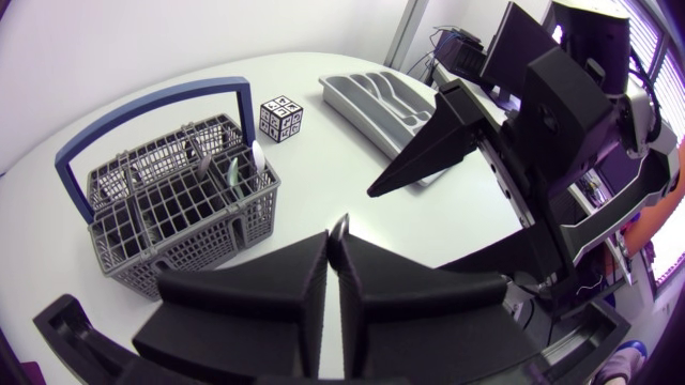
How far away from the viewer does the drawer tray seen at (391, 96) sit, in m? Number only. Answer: 0.668
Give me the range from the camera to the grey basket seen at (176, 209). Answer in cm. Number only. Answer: 20.8
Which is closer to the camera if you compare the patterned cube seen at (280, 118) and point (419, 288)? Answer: point (419, 288)
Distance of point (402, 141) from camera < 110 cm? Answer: Yes
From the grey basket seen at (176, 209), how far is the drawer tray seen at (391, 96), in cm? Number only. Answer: 62.4
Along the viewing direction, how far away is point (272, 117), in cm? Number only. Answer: 43.5
